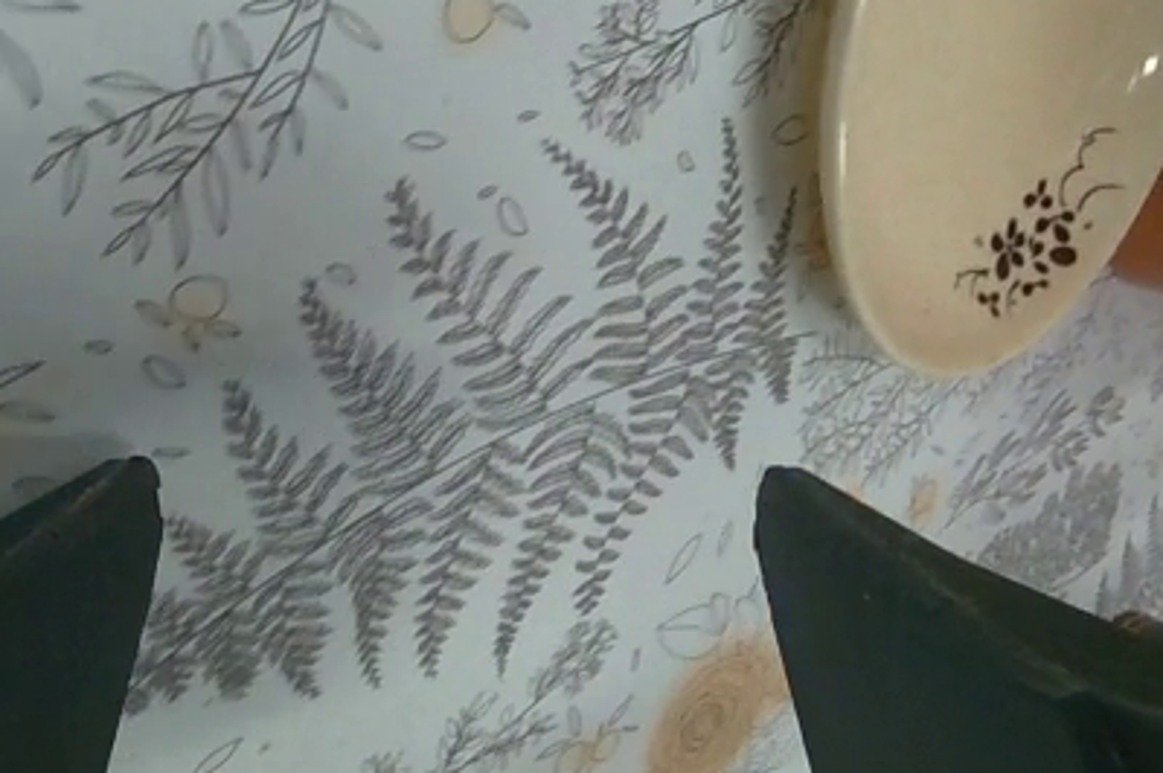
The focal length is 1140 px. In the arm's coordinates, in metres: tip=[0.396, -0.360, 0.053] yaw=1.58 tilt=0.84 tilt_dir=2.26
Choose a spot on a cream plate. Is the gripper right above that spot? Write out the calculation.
Cream plate: pixel (1027, 7)
Where the gripper would land: (321, 413)
Gap right in the image ~ 0.185 m
Gap up in the image ~ 0.048 m
Image right, in the arm's axes = (cos(yaw), sin(yaw)) = (cos(1.58), sin(1.58)) = (-0.009, 1.000)
Image up, in the arm's axes = (-sin(yaw), cos(yaw)) = (-1.000, -0.009)
Move = gap right * image right + gap up * image up = 0.185 * (-0.009, 1.000) + 0.048 * (-1.000, -0.009) = (-0.050, 0.185) m
Goal = tip + move = (0.396, -0.360) + (-0.050, 0.185) = (0.346, -0.175) m
Length of the move = sqrt((-0.050)**2 + 0.185**2) = 0.192 m
Lined up (within 0.02 m)? 0.192 >= 0.02, so no
